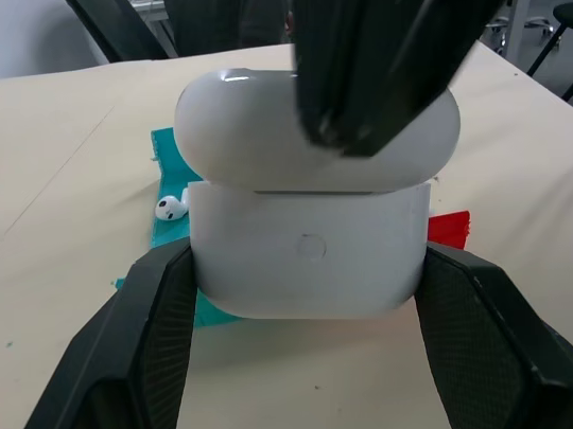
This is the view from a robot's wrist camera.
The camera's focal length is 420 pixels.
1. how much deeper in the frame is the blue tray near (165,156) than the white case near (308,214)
Around 22.3cm
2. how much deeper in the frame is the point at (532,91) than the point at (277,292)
Around 32.0cm
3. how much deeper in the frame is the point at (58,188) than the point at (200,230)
Around 25.7cm
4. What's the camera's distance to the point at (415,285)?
Around 9.1cm
